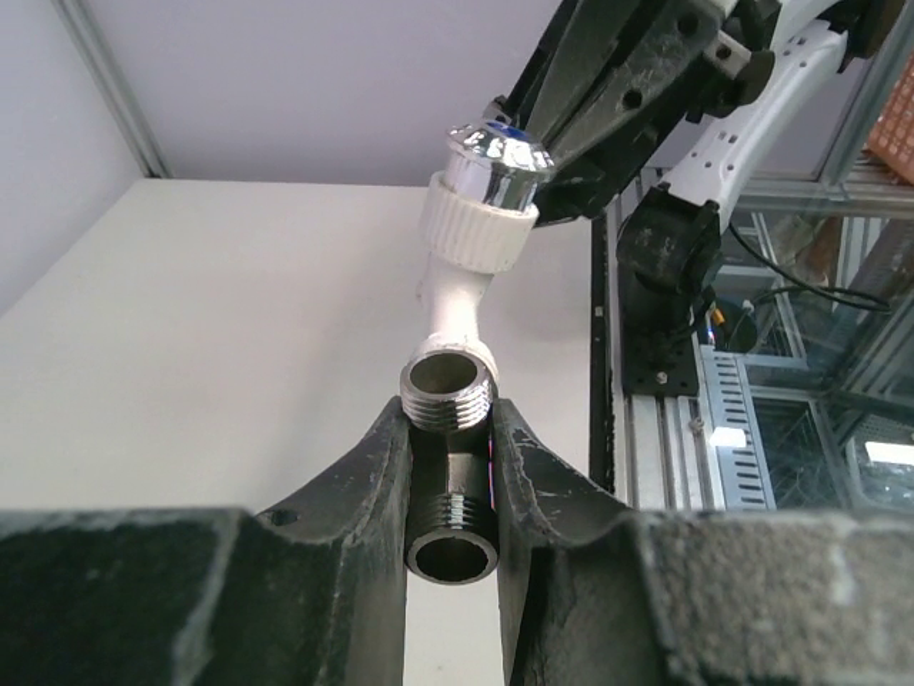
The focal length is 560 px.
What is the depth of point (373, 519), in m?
0.076
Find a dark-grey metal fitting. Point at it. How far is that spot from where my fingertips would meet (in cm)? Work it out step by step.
Where the fingertips would meet: pixel (453, 413), depth: about 14.9 cm
Dark-grey metal fitting: pixel (443, 449), depth: about 13.0 cm
Forward = object depth - fingertip depth = 13.0 - 14.9 = -1.9 cm
Right of the fingertips: about -0.2 cm
Down from the fingertips: about 0.6 cm
Straight-line distance = sqrt(forward^2 + right^2 + down^2) = sqrt((-1.9)^2 + (-0.2)^2 + 0.6^2) = 2.0 cm
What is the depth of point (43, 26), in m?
0.718
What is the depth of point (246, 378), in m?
0.580
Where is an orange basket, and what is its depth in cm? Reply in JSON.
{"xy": [890, 142], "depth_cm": 73.7}
